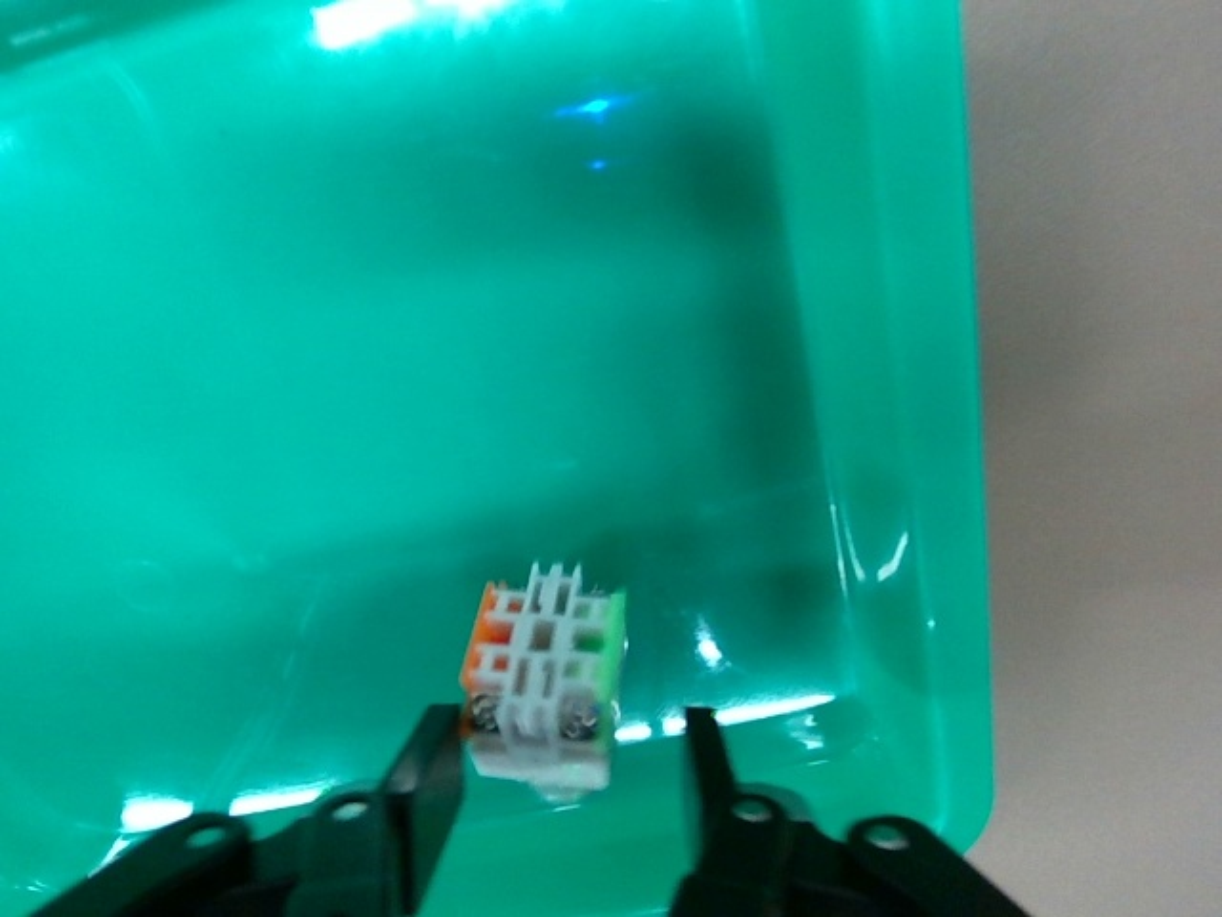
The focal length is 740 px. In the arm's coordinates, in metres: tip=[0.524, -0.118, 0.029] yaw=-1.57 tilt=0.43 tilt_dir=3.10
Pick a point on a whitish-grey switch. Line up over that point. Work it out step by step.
Whitish-grey switch: pixel (548, 660)
Going straight down, the gripper lands at: (570, 746)
Gap right in the image: about -0.003 m
Gap up in the image: about 0.023 m
Image right, in the arm's axes = (cos(yaw), sin(yaw)) = (cos(-1.57), sin(-1.57)) = (0.001, -1.000)
Image up, in the arm's axes = (-sin(yaw), cos(yaw)) = (1.000, 0.001)
Move = gap right * image right + gap up * image up = -0.003 * (0.001, -1.000) + 0.023 * (1.000, 0.001) = (0.023, 0.003) m
Goal = tip + move = (0.524, -0.118) + (0.023, 0.003) = (0.547, -0.115) m
Distance to move = sqrt(0.023^2 + 0.003^2) = 0.023 m
Lined up before the move (within 0.02 m)? 0.023 >= 0.02, so no
